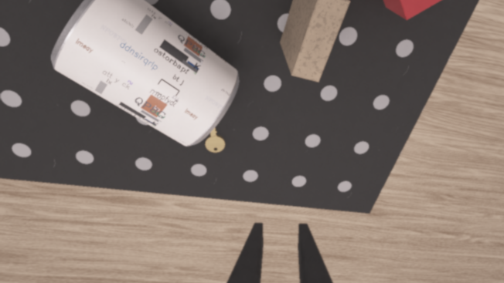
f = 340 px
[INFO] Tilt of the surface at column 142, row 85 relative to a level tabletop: 4°
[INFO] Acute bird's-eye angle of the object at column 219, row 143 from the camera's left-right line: 71°
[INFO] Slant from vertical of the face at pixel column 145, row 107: 72°
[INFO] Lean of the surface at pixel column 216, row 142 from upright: 89°
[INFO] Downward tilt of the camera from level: 56°
